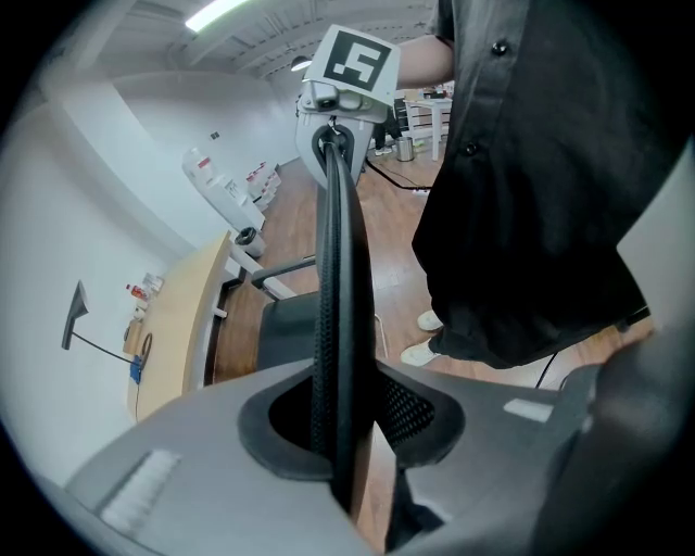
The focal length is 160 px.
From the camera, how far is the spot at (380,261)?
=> It's about 123.5 centimetres away.
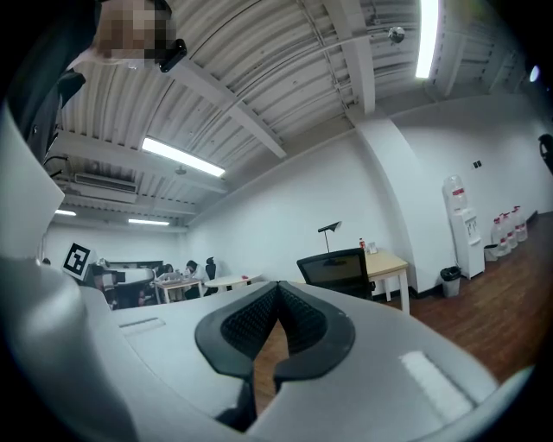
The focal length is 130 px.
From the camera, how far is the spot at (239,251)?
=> It's about 282.5 centimetres away.
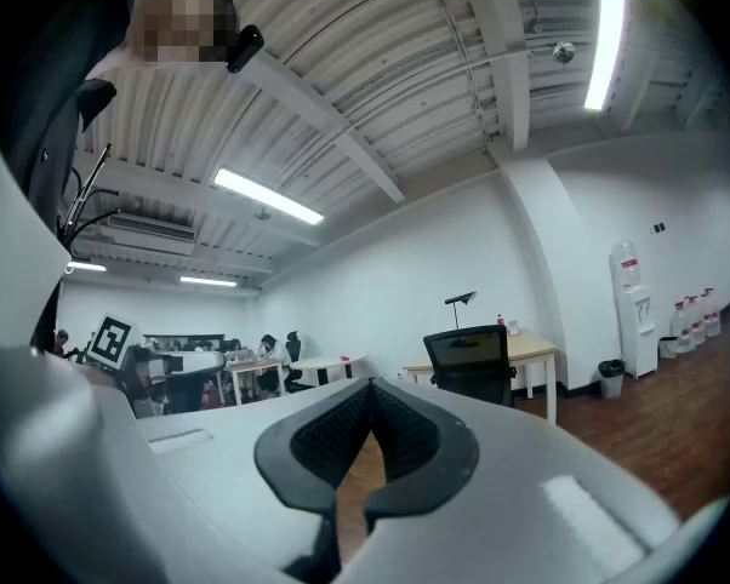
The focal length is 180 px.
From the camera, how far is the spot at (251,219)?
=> It's about 229.7 centimetres away.
